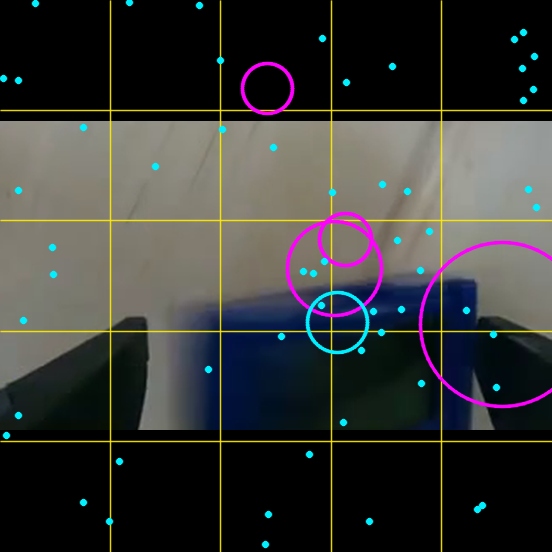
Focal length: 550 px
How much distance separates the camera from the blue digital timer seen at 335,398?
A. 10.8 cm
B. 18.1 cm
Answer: A.
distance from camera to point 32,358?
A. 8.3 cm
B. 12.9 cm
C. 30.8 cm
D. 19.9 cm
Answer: B.
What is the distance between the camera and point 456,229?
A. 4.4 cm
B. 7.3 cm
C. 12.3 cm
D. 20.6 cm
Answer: C.
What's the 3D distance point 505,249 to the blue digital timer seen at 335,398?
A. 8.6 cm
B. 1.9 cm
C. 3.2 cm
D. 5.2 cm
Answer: D.
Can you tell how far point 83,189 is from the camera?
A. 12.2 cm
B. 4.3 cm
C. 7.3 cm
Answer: A.
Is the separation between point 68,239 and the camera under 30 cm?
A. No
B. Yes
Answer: B.
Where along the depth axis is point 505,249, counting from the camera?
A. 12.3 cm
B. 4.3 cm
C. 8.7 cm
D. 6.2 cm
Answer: A.
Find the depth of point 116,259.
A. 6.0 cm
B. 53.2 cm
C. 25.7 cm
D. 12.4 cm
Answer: D.
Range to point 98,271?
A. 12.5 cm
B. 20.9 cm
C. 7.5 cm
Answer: A.
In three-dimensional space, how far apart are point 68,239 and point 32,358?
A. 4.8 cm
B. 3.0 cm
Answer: B.
